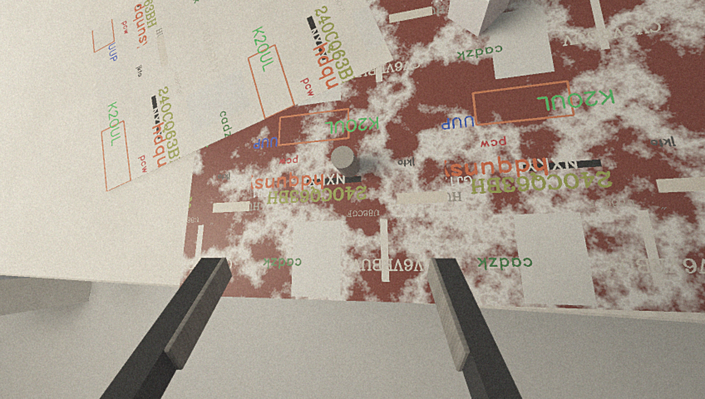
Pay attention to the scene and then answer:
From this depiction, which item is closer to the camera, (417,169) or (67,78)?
(417,169)

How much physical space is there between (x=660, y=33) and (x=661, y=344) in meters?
1.117

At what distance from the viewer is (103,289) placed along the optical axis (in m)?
1.280

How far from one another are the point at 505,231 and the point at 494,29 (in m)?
0.154

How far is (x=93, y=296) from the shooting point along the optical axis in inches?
50.59

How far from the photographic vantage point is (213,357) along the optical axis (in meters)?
1.092

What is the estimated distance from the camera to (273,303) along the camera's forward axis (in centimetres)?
107.9

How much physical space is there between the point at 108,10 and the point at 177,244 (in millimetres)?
309

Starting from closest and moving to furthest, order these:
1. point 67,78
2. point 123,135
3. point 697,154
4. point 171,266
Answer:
1. point 697,154
2. point 171,266
3. point 123,135
4. point 67,78

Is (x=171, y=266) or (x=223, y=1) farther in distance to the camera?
(x=223, y=1)

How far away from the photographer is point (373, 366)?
0.952 metres

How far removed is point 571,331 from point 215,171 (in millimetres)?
1139

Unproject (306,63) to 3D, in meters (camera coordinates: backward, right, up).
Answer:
(-0.228, -0.041, 0.121)

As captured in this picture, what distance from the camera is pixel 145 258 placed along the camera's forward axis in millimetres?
227

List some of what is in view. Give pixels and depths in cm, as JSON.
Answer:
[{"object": "cap", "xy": [345, 161], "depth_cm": 17.8}]

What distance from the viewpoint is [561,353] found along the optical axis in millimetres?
840

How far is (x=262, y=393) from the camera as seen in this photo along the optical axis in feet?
3.347

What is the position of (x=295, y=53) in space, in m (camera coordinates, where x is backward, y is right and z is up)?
(-0.233, -0.052, 0.132)
